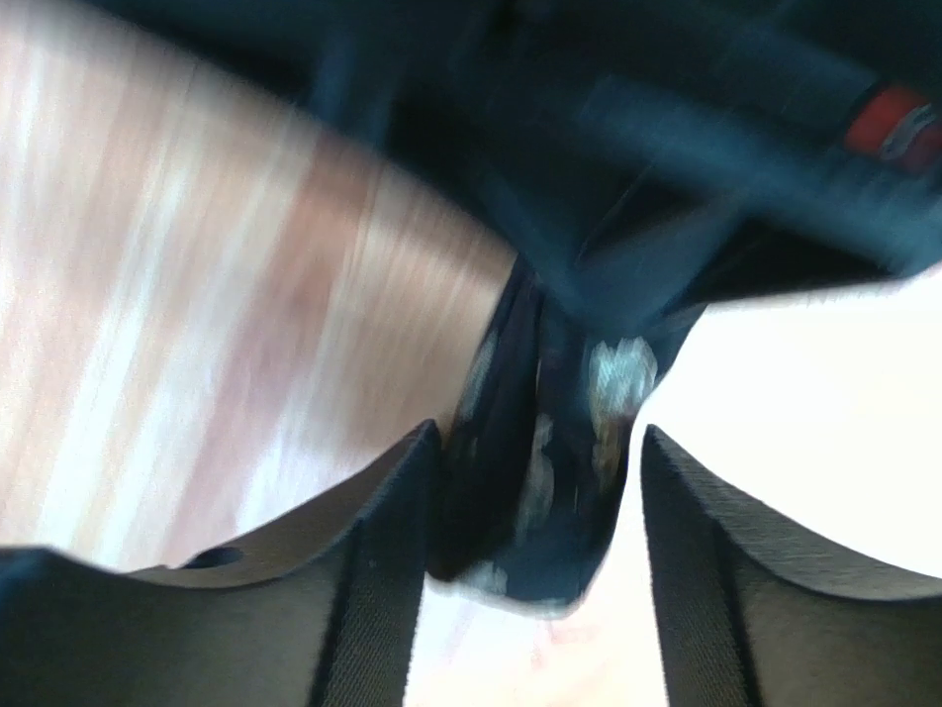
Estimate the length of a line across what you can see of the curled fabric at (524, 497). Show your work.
Actual span ≈ 6.3 cm
Endpoints: (489, 592), (587, 332)
Span in pixels = √((587 - 489)² + (592 - 332)²) = 278 px
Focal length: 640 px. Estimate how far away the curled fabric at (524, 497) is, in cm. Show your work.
Distance from the camera = focal length · actual span / span in pixels = 640 · 6.3 / 278 = 14.5 cm
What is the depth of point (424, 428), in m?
0.142
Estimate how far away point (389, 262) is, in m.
0.140
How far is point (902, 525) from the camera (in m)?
0.186
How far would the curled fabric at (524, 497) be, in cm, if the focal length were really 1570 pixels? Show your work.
Distance from the camera = focal length · actual span / span in pixels = 1570 · 6.3 / 278 = 35.6 cm
